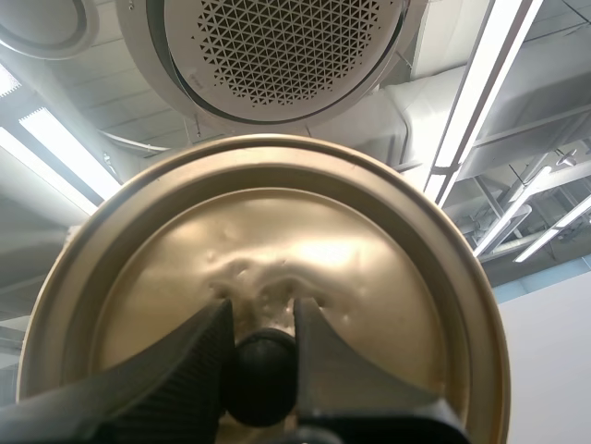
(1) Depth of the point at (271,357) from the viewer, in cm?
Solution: Around 11.5 centimetres.
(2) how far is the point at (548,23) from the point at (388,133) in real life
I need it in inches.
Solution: Around 53.1 inches.
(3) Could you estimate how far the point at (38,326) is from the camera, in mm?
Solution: Around 132 millimetres.
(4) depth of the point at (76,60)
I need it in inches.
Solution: Around 71.1 inches.
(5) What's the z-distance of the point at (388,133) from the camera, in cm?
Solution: Around 167.8 centimetres.
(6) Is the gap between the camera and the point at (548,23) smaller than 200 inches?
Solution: Yes.
